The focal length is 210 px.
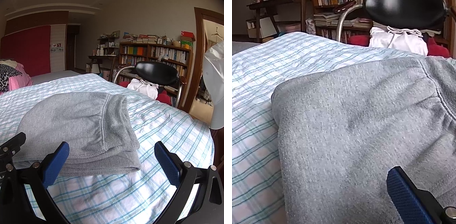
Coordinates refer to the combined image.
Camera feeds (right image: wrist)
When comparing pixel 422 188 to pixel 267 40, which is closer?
pixel 422 188

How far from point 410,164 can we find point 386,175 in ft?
0.087

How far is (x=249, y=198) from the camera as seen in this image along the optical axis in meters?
0.201

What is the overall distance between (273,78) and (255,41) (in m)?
3.326

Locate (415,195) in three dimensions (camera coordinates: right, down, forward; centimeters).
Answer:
(3.3, 3.6, 8.4)

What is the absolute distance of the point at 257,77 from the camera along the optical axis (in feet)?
1.597

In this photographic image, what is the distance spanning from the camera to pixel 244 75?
0.493m

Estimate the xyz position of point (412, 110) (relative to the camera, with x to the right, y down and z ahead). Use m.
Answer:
(0.078, -0.001, 0.227)

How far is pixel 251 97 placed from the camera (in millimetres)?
403

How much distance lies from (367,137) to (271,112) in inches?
8.10

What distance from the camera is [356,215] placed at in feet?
0.428

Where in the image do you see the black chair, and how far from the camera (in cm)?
(405, 7), 95.0 cm

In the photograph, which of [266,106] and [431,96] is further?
[266,106]

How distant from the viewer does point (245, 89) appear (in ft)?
1.456

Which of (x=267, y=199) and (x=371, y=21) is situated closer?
(x=267, y=199)

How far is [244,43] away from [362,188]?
205.0 cm

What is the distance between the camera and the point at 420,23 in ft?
3.130

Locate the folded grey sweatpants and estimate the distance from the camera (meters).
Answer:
(367, 137), 0.204 meters

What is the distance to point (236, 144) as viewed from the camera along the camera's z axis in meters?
0.279
